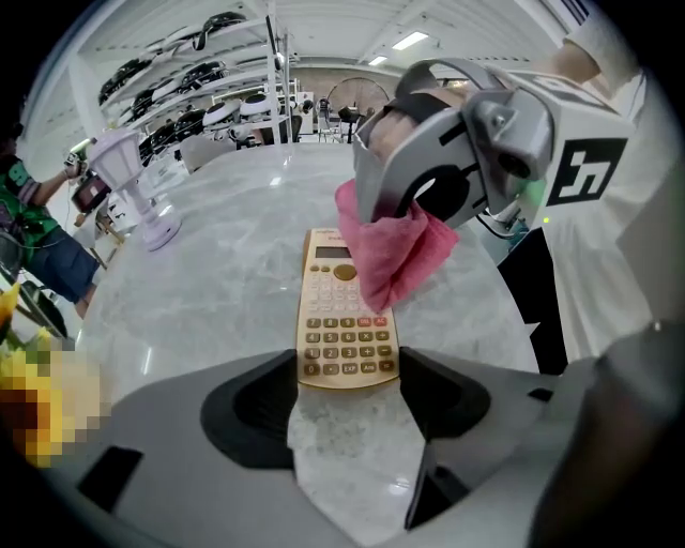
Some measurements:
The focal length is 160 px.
Estimate depth: the surface at (383, 285). A rough figure will do.
12cm.
Estimate depth: the surface at (361, 390). A rough figure will do.
10cm.
Estimate depth: the surface at (215, 275). A rough figure will do.
15cm.
Estimate depth: the calculator at (346, 321). A rough figure will do.
12cm.
Estimate depth: the surface at (374, 199). A rough figure will do.
10cm.
Estimate depth: the surface at (333, 203). A rough figure will do.
25cm.
